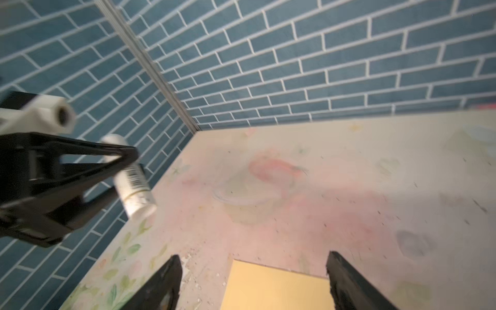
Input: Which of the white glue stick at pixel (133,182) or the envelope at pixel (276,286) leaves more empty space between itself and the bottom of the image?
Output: The white glue stick
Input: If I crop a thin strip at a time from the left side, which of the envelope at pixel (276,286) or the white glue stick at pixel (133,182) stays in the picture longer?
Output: The envelope
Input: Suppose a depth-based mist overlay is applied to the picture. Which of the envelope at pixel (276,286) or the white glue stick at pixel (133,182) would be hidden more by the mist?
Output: The envelope
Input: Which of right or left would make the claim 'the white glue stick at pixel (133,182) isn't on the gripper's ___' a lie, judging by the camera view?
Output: Left
